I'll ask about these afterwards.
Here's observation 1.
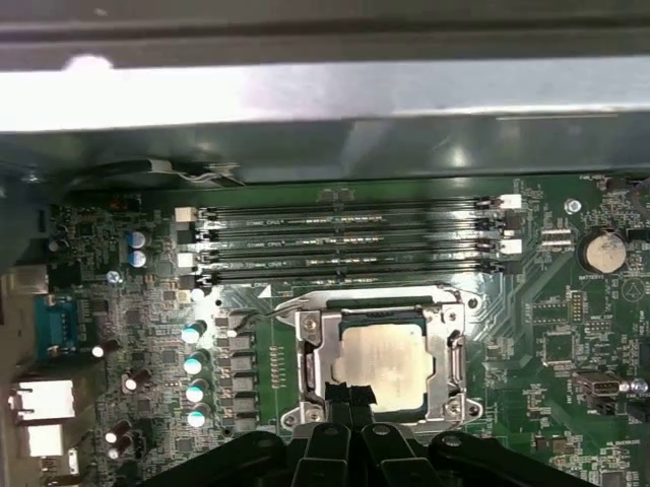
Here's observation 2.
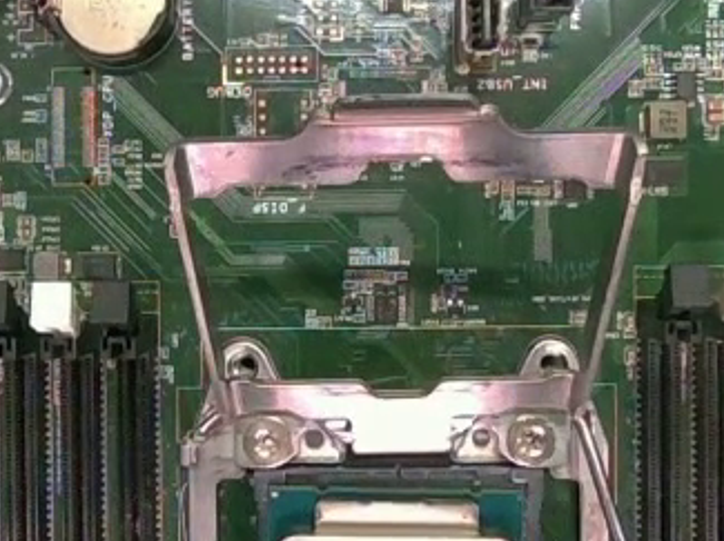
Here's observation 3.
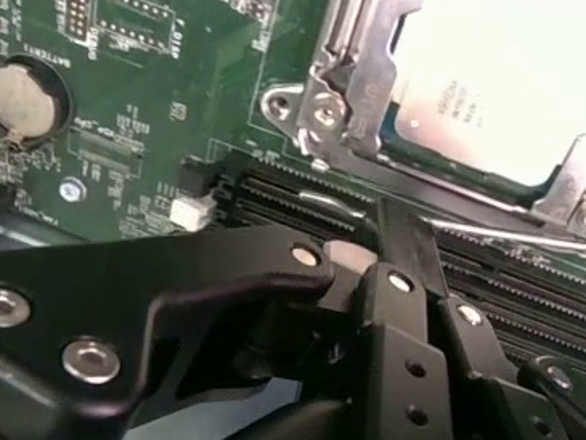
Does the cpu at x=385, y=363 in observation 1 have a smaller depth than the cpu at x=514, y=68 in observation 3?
nope
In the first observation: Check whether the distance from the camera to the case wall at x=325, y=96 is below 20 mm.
nope
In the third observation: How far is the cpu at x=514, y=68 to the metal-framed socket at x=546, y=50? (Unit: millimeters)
7
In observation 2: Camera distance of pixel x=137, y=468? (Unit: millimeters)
162
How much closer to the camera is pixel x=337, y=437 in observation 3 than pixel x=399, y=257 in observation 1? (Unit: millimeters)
120
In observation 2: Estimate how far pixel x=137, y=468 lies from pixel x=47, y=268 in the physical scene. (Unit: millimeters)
40
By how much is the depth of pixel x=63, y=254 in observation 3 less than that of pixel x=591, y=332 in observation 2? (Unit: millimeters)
73
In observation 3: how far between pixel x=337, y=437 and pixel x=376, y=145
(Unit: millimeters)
89
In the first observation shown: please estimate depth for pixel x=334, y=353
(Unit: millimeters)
196
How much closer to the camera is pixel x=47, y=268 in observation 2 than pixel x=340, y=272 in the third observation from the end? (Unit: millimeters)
38
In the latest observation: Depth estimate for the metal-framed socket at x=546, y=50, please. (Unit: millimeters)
134
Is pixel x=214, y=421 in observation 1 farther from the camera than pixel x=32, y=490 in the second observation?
yep
